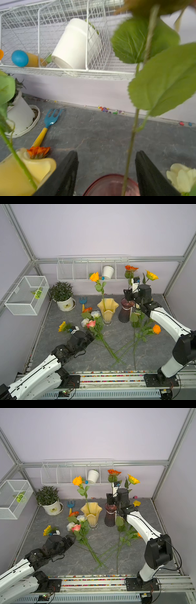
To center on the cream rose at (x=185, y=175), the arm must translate right.
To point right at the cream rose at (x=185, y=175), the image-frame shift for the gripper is down.
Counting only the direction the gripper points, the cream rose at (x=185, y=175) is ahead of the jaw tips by 10.9 centimeters.
